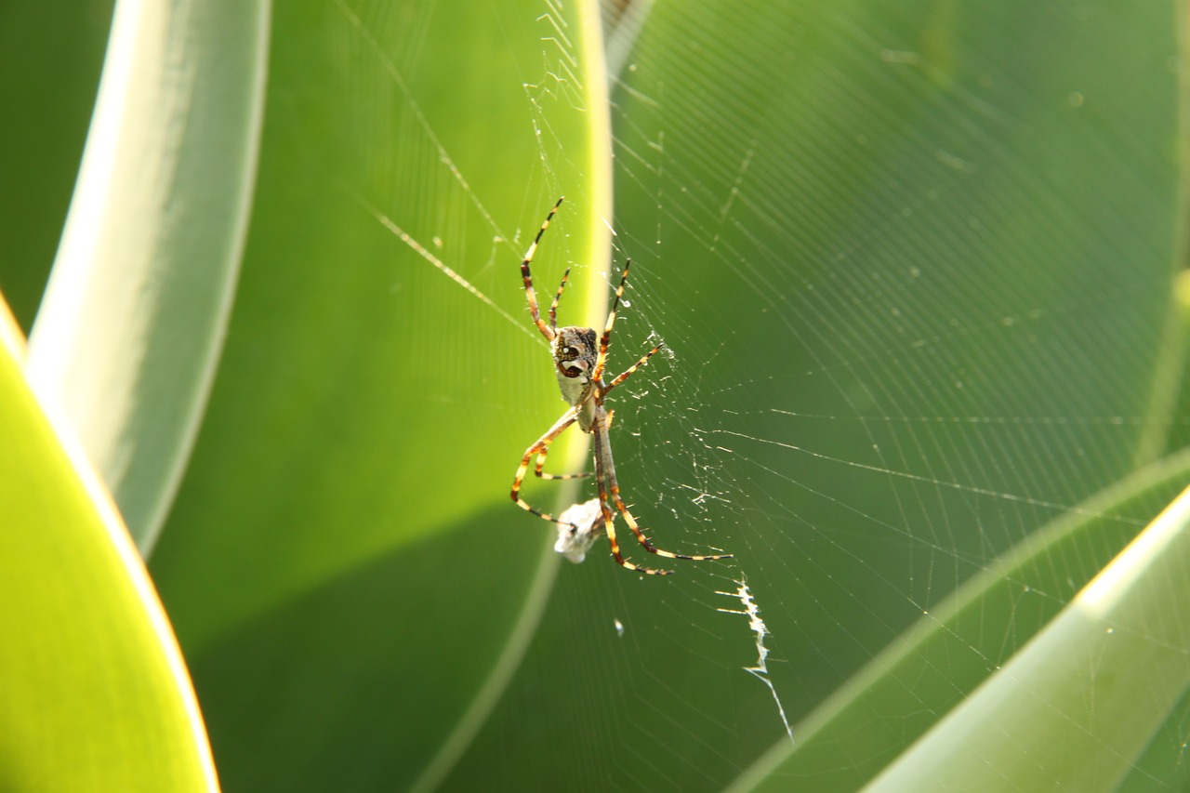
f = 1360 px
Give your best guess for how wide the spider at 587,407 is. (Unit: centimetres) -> 2.2 centimetres
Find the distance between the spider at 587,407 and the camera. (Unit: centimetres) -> 18.2 centimetres
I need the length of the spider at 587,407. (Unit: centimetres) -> 4.6 centimetres
